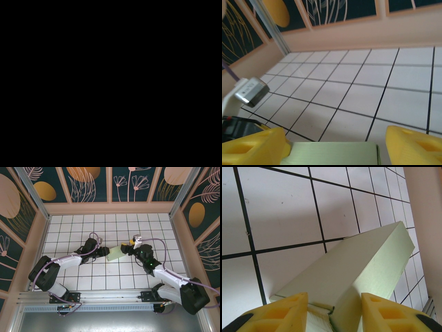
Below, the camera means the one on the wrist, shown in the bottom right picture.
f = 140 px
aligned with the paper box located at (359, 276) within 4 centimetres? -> Yes
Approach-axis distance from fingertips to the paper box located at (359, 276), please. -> ~8 millimetres
